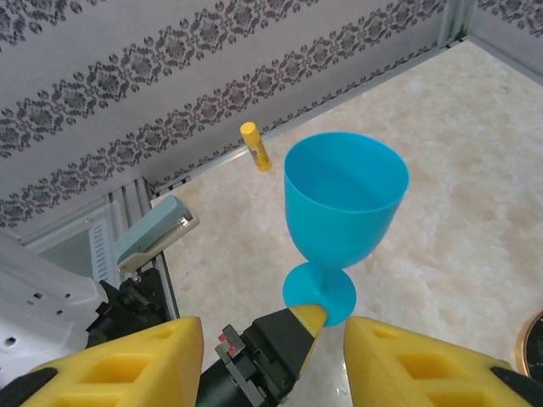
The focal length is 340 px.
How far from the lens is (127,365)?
71 mm

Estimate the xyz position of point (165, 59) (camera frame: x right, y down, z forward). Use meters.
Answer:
(-0.171, -0.236, 0.532)

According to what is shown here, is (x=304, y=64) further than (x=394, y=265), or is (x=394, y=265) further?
(x=304, y=64)

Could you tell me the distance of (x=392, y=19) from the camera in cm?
64.1

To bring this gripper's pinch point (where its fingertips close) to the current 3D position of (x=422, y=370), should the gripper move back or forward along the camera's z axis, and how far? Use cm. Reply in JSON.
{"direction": "back", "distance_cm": 2.1}

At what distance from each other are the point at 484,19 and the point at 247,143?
52.9 centimetres

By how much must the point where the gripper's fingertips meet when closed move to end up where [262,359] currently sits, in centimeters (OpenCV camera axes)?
(-0.9, 9.6, 19.4)

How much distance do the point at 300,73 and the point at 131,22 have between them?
12.41 inches

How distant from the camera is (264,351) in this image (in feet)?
0.947

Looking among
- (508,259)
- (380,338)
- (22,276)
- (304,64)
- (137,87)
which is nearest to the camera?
(380,338)

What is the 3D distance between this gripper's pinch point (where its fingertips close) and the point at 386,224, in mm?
151

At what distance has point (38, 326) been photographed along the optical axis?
0.772ft

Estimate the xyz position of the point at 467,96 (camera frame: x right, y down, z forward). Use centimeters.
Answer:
(34.8, -19.7, 58.7)

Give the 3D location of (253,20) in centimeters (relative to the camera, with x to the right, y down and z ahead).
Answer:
(-3.0, -30.4, 54.1)

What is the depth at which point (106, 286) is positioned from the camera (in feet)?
1.305

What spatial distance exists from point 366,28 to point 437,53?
6.40 inches

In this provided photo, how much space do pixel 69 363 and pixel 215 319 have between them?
450 mm

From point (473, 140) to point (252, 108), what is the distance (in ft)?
1.311

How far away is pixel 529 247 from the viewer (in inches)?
17.17

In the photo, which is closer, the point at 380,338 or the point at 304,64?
the point at 380,338

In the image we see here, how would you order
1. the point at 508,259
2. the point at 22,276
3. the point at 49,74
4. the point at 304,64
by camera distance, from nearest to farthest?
the point at 22,276
the point at 508,259
the point at 49,74
the point at 304,64

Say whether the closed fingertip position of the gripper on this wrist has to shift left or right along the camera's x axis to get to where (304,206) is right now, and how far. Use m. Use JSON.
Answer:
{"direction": "right", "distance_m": 0.020}

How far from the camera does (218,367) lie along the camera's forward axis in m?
0.284

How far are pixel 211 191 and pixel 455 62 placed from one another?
0.527m

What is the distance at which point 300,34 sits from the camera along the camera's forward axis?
1.938 ft

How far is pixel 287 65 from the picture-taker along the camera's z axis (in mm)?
629

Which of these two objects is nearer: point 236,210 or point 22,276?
point 22,276
